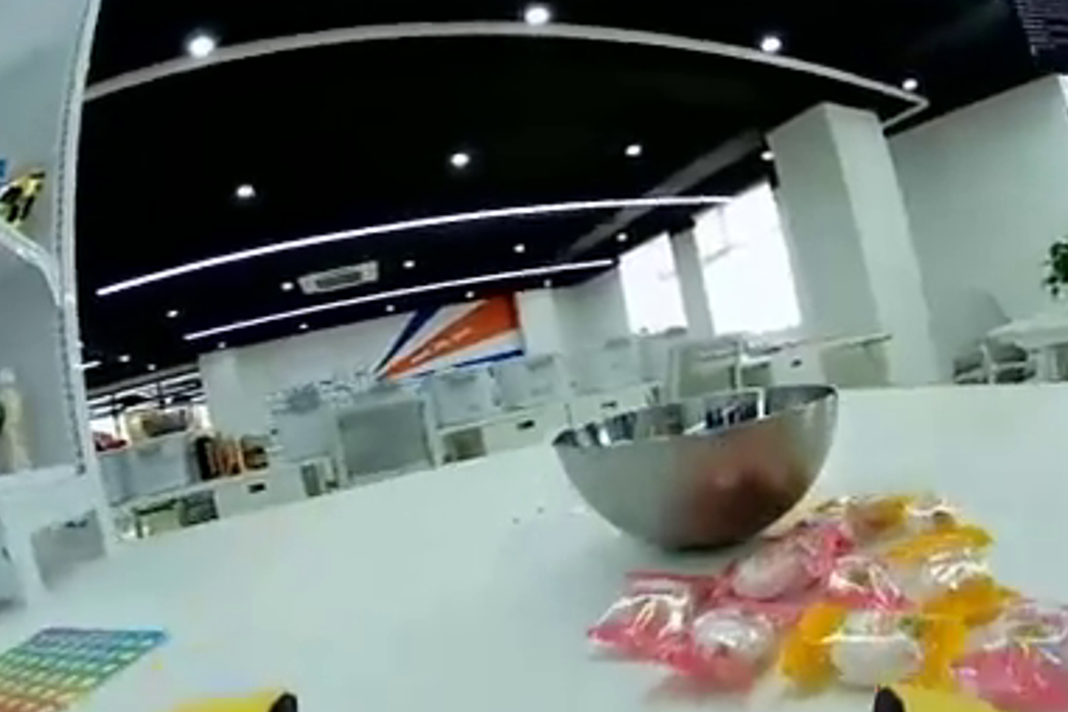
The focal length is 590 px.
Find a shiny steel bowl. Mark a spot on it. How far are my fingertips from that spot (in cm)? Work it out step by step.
Where the fingertips would meet: at (575, 645), depth ≈ 12.4 cm
Shiny steel bowl: at (688, 475), depth ≈ 32.0 cm
Ahead = object depth − fingertip depth = 32.0 − 12.4 = 19.6 cm
Right of the fingertips ≈ 5.8 cm
Down from the fingertips ≈ -1.9 cm
Distance = √(ahead² + right² + down²) = √(19.6² + 5.8² + (-1.9)²) = 20.5 cm
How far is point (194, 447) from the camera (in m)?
2.117
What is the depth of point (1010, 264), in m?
3.807
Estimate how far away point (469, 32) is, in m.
2.469
